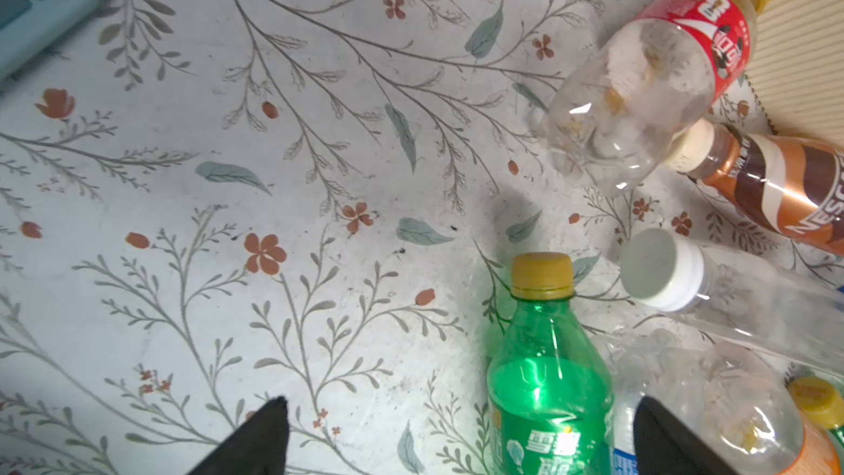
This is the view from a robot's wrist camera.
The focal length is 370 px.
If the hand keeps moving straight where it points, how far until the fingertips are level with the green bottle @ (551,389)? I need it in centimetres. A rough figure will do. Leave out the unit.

5

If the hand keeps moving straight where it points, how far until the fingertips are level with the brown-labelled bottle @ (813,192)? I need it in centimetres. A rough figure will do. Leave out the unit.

13

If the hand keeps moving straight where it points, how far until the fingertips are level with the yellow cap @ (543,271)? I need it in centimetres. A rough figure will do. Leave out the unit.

8

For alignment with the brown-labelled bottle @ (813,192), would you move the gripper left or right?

right

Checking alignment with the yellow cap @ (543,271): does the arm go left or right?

right

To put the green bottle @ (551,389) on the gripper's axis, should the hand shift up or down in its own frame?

down

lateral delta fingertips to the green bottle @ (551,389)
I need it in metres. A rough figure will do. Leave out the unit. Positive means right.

0.04

